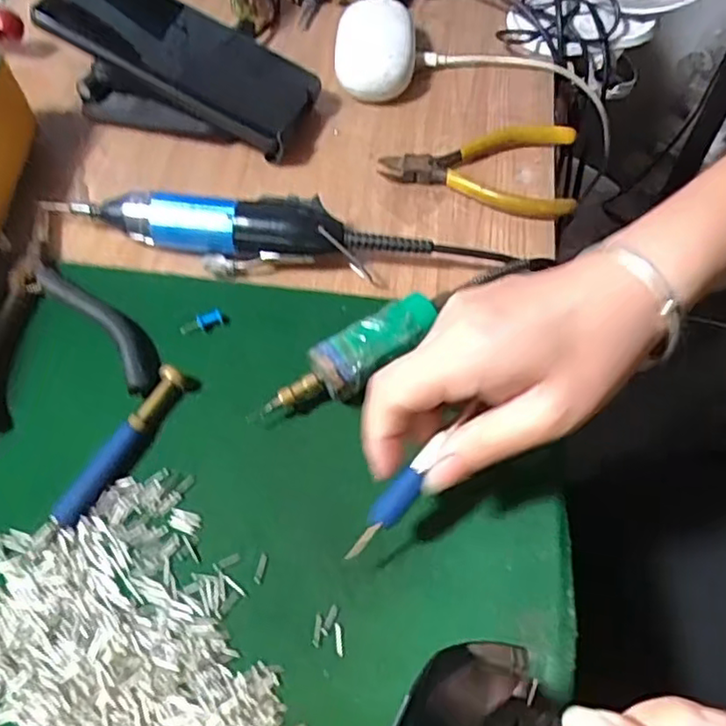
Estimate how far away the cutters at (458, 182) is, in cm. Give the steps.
Edges: (378, 159), (576, 204)
Actual size across the line of sight ≈ 13.0 cm
Size in pixels = √((576 − 378)² + (204 − 159)²) = 203 px
Focal length ≈ 650 px
Distance = focal length × actual size / size in pixels = 650 × 13.0 / 203 = 41.6 cm
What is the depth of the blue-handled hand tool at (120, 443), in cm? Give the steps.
Edges: (181, 373), (62, 527)
Actual size across the line of sight ≈ 9.2 cm
Size in pixels = √((181 − 62)² + (527 − 373)²) = 195 px
Distance = focal length × actual size / size in pixels = 650 × 9.2 / 195 = 30.7 cm
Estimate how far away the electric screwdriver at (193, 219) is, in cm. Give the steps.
Edges: (44, 208), (343, 225)
Actual size across the line of sight ≈ 17.2 cm
Size in pixels = √((343 − 44)² + (225 − 208)²) = 299 px
Distance = focal length × actual size / size in pixels = 650 × 17.2 / 299 = 37.4 cm
